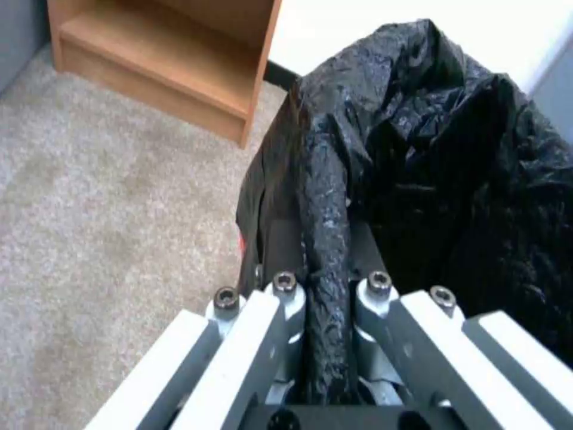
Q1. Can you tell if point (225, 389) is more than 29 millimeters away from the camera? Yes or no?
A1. yes

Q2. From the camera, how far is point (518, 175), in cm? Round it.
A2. 18 centimeters from the camera.

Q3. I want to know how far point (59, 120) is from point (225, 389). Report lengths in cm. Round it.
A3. About 60 centimeters apart.

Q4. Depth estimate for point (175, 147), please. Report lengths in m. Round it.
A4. It's about 0.57 meters away.

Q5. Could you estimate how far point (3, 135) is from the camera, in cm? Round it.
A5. That's 44 centimeters.

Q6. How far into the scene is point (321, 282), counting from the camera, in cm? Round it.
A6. Point (321, 282) sits about 9 centimeters away.

